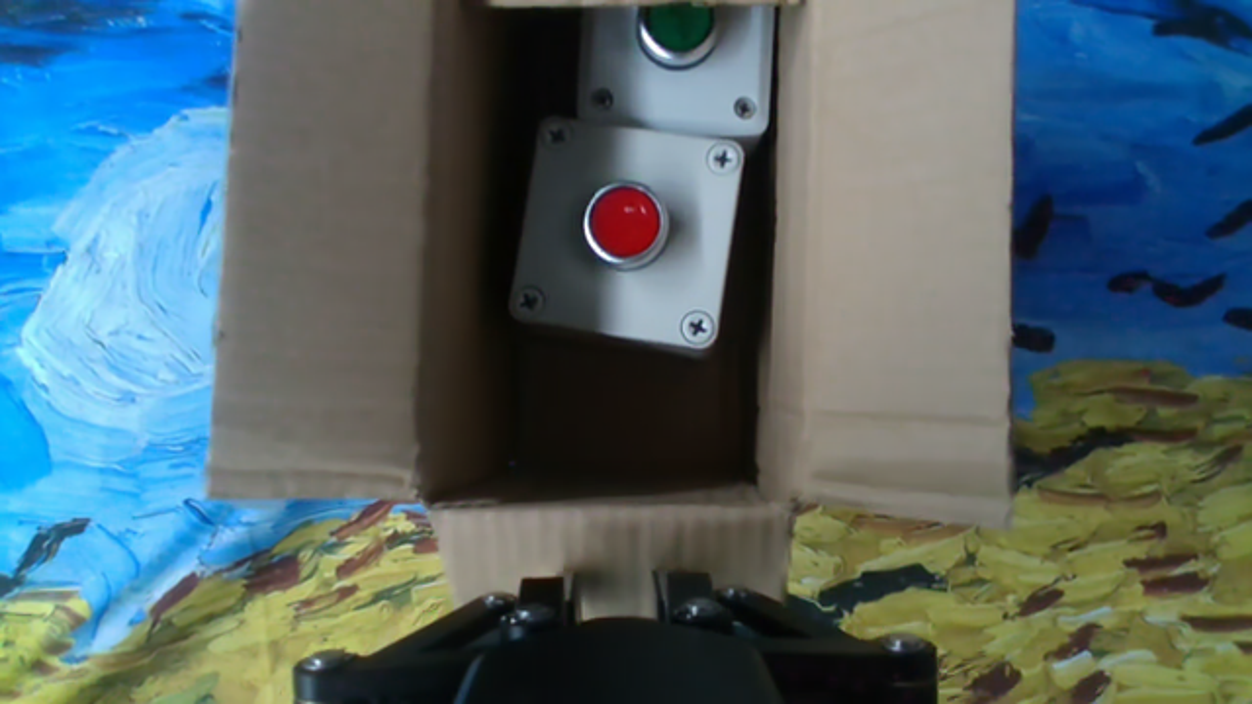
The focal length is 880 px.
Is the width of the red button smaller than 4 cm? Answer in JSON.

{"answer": true}

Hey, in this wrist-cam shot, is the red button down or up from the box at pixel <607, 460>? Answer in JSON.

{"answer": "up"}

